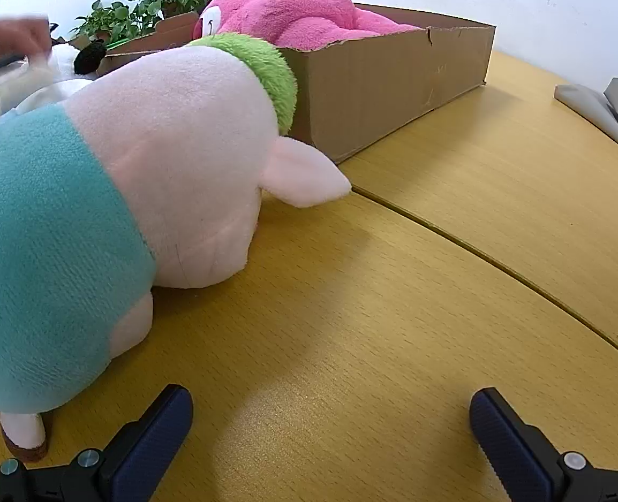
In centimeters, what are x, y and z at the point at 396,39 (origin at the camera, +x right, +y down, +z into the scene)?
(5.6, -14.9, 18.9)

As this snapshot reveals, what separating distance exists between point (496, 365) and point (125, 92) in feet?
0.542

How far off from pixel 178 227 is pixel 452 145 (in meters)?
0.213

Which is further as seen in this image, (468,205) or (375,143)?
(375,143)

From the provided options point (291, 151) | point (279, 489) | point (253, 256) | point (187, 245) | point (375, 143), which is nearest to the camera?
point (279, 489)

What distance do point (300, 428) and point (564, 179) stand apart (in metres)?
0.265

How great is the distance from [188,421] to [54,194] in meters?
0.086

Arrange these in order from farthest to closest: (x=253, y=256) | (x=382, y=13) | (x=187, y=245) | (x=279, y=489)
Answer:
(x=382, y=13) > (x=253, y=256) > (x=187, y=245) > (x=279, y=489)

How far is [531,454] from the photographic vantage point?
0.057m

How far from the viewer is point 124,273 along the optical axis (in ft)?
0.293

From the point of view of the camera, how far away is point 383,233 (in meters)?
0.164

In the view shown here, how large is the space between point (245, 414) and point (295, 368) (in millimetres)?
26

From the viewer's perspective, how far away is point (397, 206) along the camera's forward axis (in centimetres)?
17.8

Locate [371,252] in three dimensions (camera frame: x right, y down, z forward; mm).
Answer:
(29, 1, 155)

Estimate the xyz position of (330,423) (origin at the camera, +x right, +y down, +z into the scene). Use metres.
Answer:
(0.007, 0.059, 0.102)

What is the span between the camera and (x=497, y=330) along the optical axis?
0.121 metres

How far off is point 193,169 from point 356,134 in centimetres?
13.9

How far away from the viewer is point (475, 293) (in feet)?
0.444

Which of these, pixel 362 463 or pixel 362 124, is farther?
pixel 362 124

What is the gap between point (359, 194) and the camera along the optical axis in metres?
0.189

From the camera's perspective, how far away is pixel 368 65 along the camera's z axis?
182 millimetres

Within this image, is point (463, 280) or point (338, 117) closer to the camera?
point (463, 280)

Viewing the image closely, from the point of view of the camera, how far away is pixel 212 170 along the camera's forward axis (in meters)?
0.102
